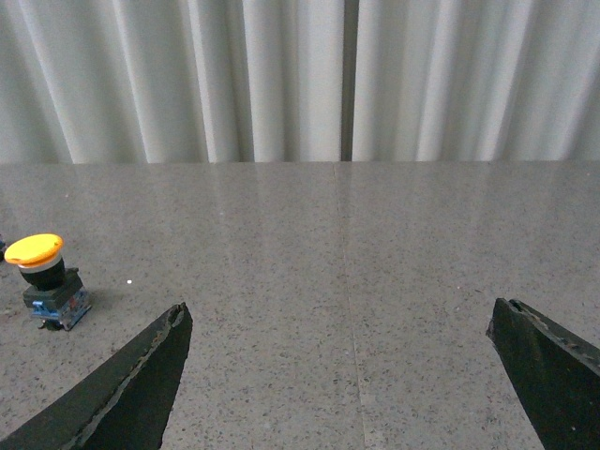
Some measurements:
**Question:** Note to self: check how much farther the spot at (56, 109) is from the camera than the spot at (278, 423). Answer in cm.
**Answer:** 40 cm

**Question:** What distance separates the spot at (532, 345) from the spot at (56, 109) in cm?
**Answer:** 78 cm

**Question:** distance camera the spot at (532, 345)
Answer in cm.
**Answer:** 8 cm

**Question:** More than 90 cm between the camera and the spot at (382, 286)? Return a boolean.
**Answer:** false

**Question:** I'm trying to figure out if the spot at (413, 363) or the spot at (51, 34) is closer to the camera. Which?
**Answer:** the spot at (413, 363)

